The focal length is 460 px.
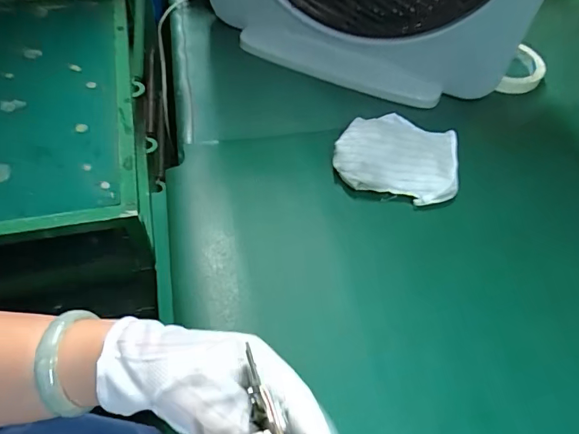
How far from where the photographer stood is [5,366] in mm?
313

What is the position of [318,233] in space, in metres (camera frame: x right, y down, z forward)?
(0.027, 0.016, 0.429)

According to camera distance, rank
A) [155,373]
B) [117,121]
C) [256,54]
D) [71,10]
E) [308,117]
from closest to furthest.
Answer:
[155,373]
[308,117]
[256,54]
[117,121]
[71,10]

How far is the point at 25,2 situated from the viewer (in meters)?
0.80

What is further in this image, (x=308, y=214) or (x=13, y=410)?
(x=308, y=214)

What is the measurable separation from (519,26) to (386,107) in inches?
6.00

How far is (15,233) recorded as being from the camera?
520mm

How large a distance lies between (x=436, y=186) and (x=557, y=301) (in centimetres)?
15.0

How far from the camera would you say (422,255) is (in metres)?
0.42

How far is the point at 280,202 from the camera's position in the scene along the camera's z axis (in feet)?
1.45

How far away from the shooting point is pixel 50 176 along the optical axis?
58.6cm

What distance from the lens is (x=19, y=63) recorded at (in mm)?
699

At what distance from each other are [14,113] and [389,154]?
535 mm

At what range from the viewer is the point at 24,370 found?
31.4 centimetres

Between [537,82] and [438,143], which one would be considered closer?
[438,143]

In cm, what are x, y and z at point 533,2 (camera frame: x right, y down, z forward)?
(23.6, -20.8, 44.2)

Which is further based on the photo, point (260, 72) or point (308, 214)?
point (260, 72)

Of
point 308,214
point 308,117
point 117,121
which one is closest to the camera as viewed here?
point 308,214

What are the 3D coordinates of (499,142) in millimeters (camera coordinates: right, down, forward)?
(242, -85, 524)

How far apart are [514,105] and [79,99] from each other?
0.60 meters

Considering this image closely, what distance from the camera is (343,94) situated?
0.53 m

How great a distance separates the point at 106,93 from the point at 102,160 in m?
0.15

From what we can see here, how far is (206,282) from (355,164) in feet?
0.59
